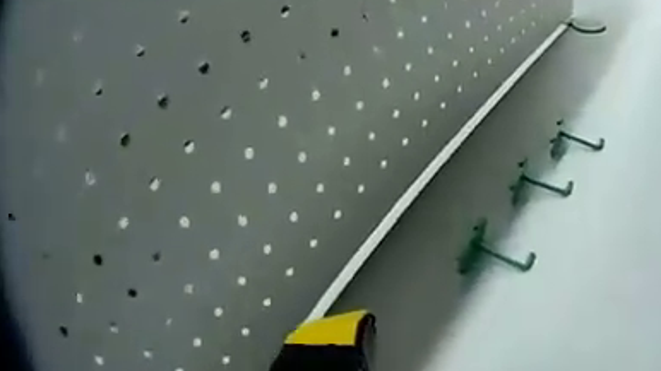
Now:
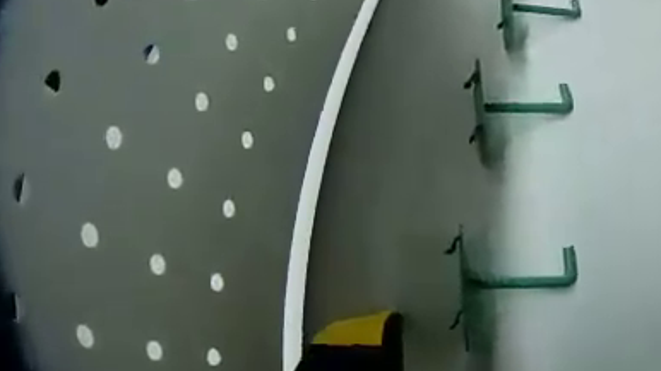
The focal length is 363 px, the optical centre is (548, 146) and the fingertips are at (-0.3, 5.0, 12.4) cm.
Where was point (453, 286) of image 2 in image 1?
[469, 246]
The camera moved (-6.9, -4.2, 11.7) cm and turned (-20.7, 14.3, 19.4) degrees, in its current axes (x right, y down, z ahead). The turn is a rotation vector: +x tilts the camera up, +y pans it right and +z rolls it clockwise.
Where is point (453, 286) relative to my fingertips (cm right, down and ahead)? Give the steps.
In image 1: (469, 246)
Lens distortion: large, but it has little effect on this depth
Without the rotation = (469, 246) rotated by (20.7, -14.3, -19.4) degrees = (392, 154)
Shift in y = 154 − 286 = -132 px
Pixels from centre = 154 − 146 = 8 px
Depth = (focal length × move down − pixels from centre × move ahead) ÷ shift = (363 × (-4.2) − 8 × 11.7) ÷ (-132) = (-1524.6 − 93.6) ÷ (-132) = -1618.2 ÷ (-132) = 12.3 cm
Right of the camera ≈ -3.5 cm
Down from the camera ≈ 5.1 cm
From the fingertips = (right, down, depth) − fingertips = (-3.5, 5.1, 12.3) − (-0.3, 5.0, 12.4) = (-3.2, 0.1, -0.1) cm
Between the fingers? maybe
